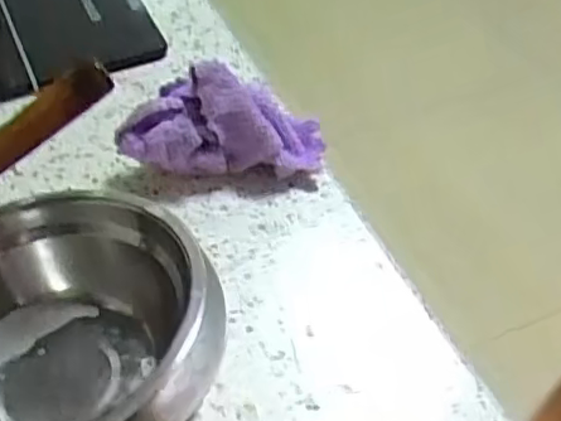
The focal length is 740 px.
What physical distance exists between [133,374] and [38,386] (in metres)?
0.051

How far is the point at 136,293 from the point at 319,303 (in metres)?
0.162

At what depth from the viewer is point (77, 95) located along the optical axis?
36.4 cm

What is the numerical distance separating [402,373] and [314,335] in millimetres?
63

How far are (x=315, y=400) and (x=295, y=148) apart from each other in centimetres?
20.7

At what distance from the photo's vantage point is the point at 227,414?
0.464 meters

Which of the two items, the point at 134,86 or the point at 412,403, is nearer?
the point at 412,403

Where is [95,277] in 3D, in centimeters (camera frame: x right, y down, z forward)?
(-10.2, 3.7, 40.0)

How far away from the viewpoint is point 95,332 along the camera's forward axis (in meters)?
0.397

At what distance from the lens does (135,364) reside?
14.90 inches

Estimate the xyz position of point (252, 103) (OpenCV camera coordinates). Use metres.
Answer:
(-0.021, -0.082, 0.568)

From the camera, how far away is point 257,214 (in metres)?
0.570

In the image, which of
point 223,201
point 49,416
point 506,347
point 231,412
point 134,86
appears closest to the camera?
point 49,416

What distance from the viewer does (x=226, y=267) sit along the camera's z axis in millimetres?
536

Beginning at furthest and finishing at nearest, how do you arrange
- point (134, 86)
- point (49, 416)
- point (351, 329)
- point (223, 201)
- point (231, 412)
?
point (134, 86) → point (223, 201) → point (351, 329) → point (231, 412) → point (49, 416)

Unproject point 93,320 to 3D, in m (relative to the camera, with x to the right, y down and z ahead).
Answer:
(-0.104, 0.061, 0.404)

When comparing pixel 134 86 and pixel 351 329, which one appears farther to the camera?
pixel 134 86

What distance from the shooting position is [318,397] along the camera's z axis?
47.5cm

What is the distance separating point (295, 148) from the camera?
589 mm

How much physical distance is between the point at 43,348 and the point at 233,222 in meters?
0.204

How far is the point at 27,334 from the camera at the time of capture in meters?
0.400

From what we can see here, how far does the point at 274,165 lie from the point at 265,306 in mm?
123

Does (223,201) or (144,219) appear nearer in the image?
(144,219)
